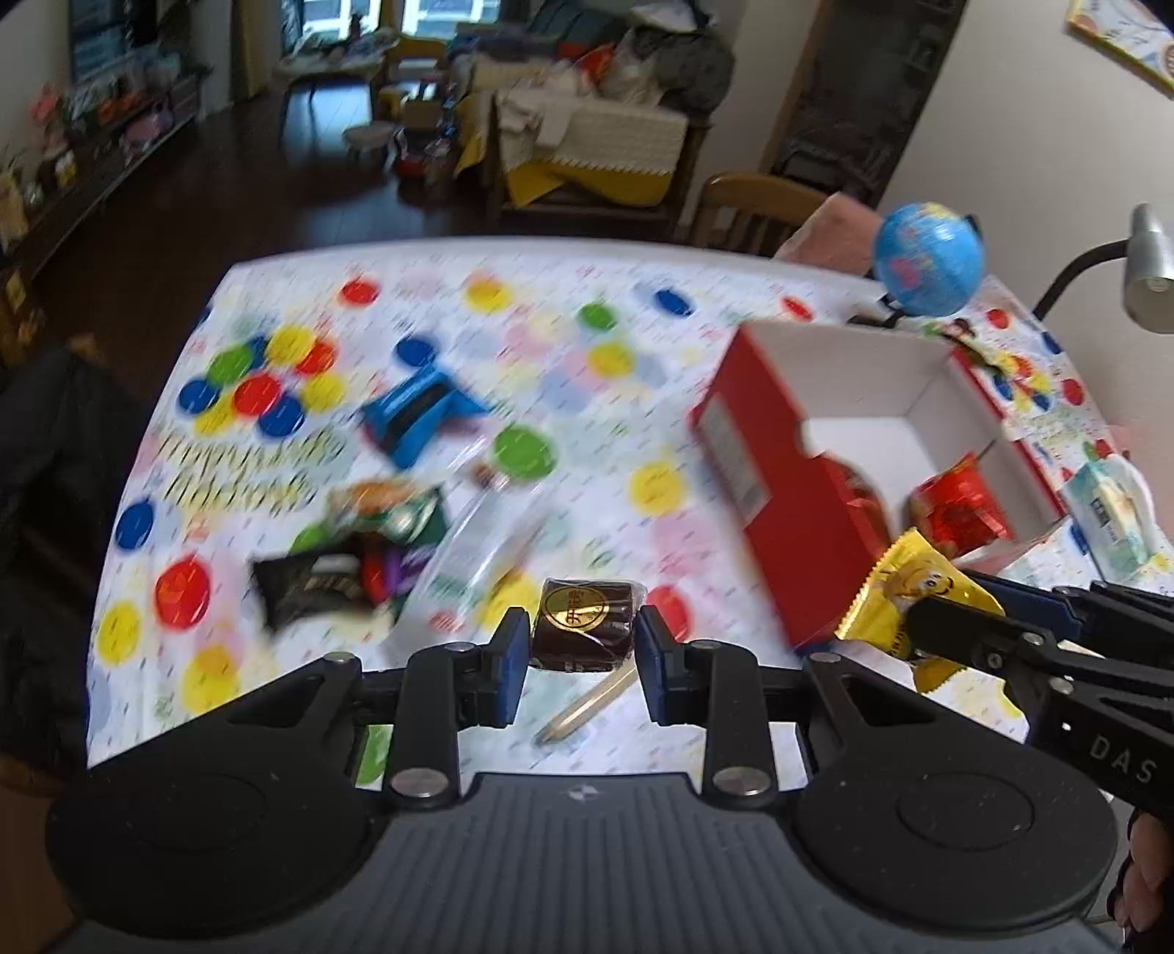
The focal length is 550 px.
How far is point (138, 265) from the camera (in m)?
1.554
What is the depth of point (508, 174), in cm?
174.8
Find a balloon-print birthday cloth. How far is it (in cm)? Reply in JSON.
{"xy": [588, 346], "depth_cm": 48.2}
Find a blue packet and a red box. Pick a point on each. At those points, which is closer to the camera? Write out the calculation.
Blue packet: at (401, 419), depth ~ 35.3 cm
Red box: at (894, 405), depth ~ 50.2 cm
Comparison: 35.3 < 50.2
Answer: blue packet
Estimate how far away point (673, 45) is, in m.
1.537
